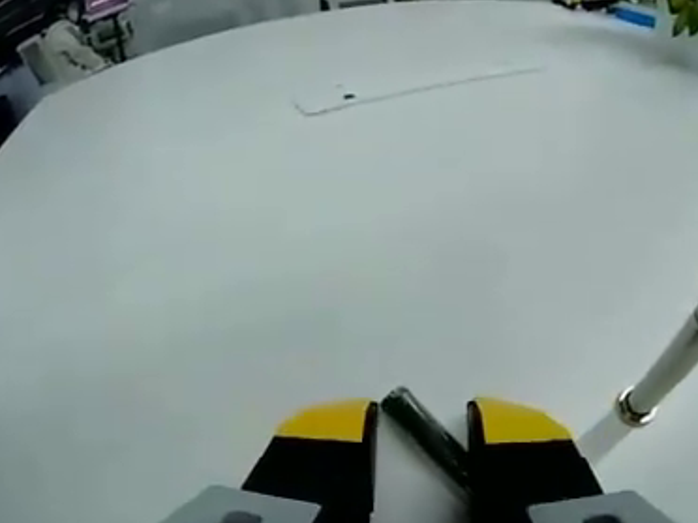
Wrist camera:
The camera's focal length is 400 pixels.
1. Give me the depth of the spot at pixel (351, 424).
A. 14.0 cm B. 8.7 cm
B
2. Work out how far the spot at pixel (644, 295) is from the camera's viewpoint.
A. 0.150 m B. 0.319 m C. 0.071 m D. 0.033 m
A
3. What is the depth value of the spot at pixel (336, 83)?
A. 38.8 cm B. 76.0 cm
A
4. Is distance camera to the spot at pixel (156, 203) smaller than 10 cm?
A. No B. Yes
A
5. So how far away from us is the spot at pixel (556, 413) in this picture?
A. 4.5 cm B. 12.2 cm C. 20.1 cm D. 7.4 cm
B
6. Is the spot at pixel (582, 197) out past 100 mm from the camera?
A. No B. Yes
B
